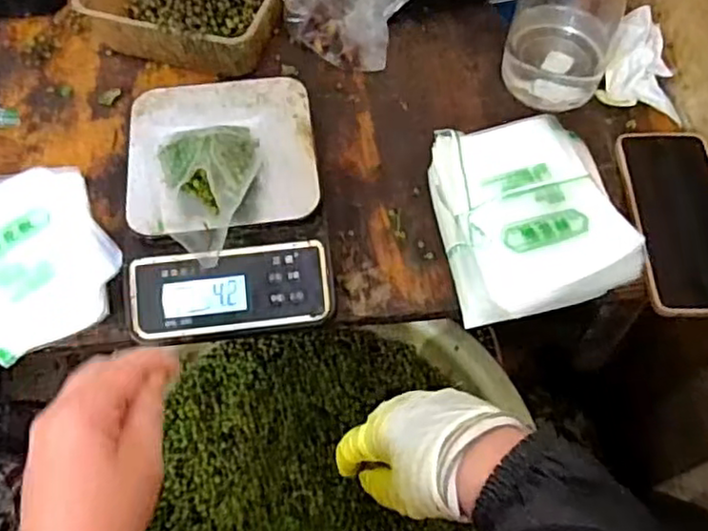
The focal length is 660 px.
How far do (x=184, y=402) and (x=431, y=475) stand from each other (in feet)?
0.98

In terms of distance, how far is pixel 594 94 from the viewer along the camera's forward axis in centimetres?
59.6

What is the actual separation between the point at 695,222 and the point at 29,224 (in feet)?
1.90

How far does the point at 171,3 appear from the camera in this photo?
0.60m

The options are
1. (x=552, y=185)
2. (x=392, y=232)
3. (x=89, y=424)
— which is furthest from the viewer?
(x=392, y=232)

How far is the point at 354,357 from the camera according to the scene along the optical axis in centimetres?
63.1

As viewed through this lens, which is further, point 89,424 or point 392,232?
point 392,232

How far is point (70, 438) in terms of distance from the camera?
322 millimetres

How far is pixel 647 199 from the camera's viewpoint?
70.1 centimetres

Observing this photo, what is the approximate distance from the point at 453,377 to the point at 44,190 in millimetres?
392

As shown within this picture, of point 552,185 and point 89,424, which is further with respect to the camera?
point 552,185

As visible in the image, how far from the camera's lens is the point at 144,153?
523 millimetres

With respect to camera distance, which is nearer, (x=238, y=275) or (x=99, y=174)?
(x=238, y=275)

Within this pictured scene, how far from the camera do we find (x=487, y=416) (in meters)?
0.40

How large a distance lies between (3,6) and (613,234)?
23.62 inches

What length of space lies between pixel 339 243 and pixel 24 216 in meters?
0.26

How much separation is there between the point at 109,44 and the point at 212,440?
1.260ft

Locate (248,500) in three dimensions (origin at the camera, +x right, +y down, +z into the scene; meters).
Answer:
(-0.089, 0.200, 0.592)

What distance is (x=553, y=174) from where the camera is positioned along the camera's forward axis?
19.68 inches

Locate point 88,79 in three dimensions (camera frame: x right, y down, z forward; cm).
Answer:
(-25.0, -17.7, 62.8)

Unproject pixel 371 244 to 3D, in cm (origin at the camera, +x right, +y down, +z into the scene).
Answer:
(1.5, -1.9, 54.3)

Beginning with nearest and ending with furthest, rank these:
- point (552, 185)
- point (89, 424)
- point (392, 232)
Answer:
point (89, 424)
point (552, 185)
point (392, 232)

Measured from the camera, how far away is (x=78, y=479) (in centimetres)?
31.7
